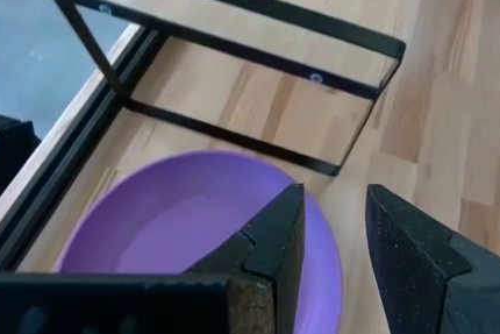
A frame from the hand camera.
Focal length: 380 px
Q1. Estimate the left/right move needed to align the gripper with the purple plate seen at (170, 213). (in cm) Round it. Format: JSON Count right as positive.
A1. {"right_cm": -12}

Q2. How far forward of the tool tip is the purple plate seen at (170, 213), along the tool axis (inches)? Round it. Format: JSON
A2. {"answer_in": 7}

